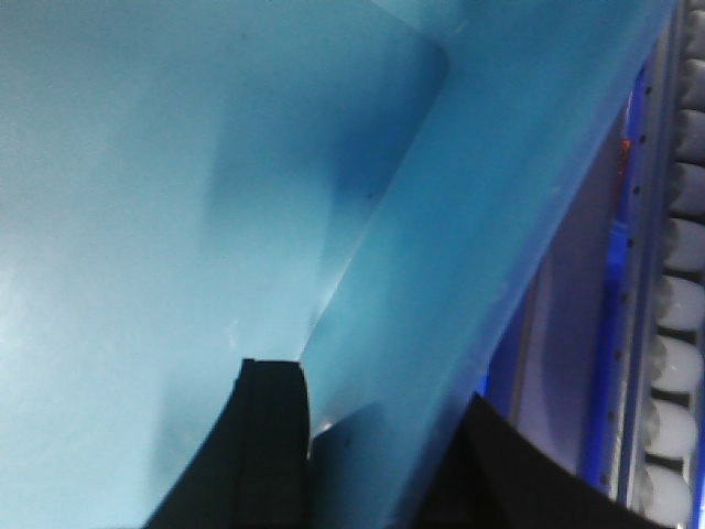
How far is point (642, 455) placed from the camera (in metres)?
0.26

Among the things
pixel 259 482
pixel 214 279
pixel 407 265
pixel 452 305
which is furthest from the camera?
pixel 214 279

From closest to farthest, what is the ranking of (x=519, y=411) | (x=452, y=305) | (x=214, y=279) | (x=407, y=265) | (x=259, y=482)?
(x=259, y=482) < (x=452, y=305) < (x=407, y=265) < (x=214, y=279) < (x=519, y=411)

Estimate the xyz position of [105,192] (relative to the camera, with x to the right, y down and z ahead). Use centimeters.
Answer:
(-7.6, -1.7, 16.9)

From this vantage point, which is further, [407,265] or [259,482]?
[407,265]

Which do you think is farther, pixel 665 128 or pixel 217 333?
pixel 665 128

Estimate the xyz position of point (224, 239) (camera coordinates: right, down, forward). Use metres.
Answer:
(-0.042, -0.002, 0.180)

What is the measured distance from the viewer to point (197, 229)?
177mm

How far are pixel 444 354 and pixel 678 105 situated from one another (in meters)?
0.28

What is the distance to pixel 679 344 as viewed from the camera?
0.885ft

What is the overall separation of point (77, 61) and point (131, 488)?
134mm

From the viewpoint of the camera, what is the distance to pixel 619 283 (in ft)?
0.92

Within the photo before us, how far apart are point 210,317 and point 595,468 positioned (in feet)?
0.67

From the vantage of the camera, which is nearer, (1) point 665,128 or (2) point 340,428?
(2) point 340,428

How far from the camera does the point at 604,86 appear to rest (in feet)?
0.29

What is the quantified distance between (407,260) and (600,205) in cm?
19.7

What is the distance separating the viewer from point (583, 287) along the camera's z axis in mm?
288

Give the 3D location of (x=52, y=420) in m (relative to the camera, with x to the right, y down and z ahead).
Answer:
(-0.090, 0.053, 0.167)

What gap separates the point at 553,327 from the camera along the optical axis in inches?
11.07

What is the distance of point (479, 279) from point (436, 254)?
0.104 feet

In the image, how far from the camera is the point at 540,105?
110mm

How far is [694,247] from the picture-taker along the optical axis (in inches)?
10.86

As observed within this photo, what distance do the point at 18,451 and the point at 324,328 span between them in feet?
0.32
